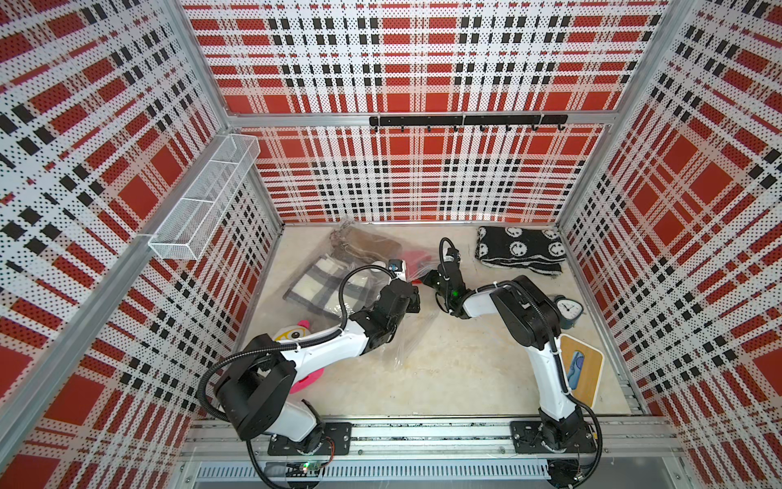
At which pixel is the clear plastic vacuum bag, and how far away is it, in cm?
(358, 262), 105.4 cm
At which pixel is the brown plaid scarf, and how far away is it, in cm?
(348, 241), 109.8 cm
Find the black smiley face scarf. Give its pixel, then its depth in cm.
(543, 250), 107.7 cm
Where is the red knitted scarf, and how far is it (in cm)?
(411, 259), 90.4 cm
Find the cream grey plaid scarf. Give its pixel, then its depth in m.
(319, 286), 0.969 m
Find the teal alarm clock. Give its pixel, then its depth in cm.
(569, 310), 93.0 cm
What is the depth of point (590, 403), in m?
0.750
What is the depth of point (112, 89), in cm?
57.9
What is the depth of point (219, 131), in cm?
89.7
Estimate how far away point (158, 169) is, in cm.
67.5
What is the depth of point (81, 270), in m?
0.522
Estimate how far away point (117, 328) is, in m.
0.581
